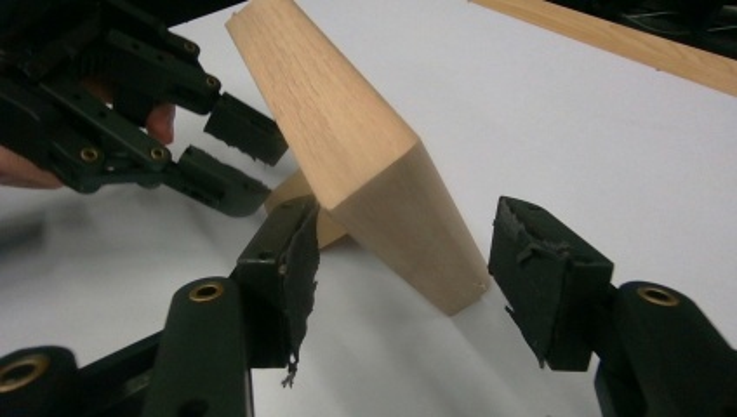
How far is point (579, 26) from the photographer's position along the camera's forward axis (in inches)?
15.72

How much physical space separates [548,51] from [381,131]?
0.31 meters

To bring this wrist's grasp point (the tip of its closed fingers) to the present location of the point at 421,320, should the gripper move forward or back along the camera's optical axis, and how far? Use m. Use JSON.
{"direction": "forward", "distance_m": 0.073}

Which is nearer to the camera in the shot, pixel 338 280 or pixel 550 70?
pixel 338 280

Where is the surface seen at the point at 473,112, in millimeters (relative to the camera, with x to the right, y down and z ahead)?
(80, -73, 287)

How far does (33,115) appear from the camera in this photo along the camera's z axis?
0.13 m

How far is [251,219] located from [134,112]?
0.09 metres

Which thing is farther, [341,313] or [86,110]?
[341,313]

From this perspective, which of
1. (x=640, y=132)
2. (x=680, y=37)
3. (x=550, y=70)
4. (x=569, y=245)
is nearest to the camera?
(x=569, y=245)

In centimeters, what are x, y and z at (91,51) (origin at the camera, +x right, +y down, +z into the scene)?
(-11.9, -6.8, 16.1)

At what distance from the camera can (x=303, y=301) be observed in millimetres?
82

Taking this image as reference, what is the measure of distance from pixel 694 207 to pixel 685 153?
48 mm

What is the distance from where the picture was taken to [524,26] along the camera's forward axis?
0.36 m

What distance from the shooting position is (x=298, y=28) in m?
0.13

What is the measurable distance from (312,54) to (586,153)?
208mm

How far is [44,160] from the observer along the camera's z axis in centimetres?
13.2

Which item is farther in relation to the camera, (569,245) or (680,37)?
(680,37)

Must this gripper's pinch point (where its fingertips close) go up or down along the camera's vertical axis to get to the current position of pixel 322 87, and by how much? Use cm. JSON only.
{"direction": "up", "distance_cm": 4.2}

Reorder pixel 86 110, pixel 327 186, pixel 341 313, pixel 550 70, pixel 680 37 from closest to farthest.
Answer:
1. pixel 327 186
2. pixel 86 110
3. pixel 341 313
4. pixel 550 70
5. pixel 680 37

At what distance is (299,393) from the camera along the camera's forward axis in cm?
16.8

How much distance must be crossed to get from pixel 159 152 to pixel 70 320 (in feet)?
0.41

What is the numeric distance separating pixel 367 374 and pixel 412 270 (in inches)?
2.76

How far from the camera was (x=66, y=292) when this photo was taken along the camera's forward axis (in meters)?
0.21

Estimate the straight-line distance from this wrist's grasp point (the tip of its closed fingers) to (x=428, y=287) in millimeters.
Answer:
46

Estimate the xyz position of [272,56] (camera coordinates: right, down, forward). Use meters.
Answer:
(-0.033, -0.053, 0.131)

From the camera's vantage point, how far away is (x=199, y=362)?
0.05 metres

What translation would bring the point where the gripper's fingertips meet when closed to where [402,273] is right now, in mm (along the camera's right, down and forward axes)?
(3, 16, 17)
